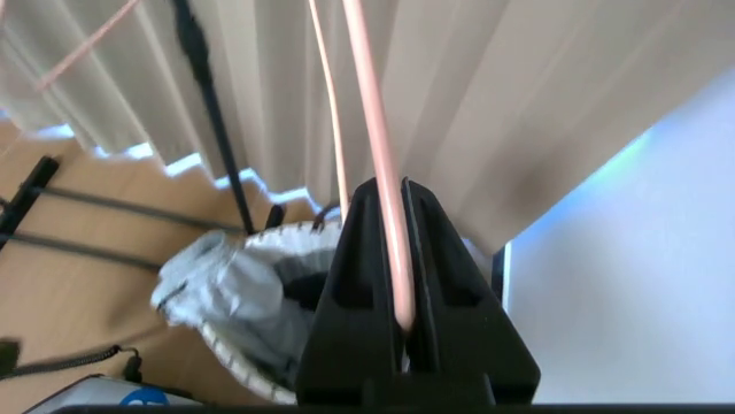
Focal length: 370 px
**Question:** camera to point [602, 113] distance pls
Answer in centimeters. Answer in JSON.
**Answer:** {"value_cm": 71.1}

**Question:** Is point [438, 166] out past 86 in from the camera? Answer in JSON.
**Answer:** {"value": false}

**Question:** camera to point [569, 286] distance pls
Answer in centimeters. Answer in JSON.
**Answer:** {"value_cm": 82.8}

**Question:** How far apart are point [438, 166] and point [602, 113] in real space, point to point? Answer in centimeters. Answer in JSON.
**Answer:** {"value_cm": 44.8}

